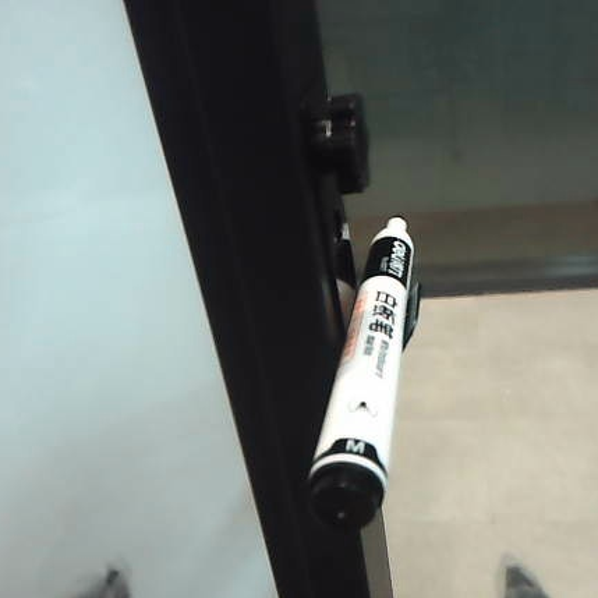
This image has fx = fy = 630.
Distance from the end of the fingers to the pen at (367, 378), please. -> 5.2 cm
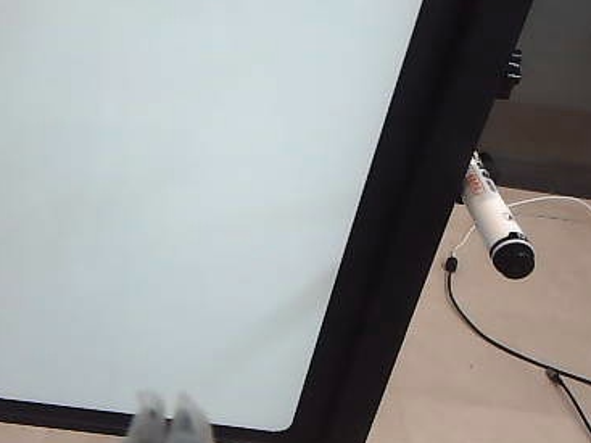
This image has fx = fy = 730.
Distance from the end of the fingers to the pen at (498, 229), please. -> 22.6 cm
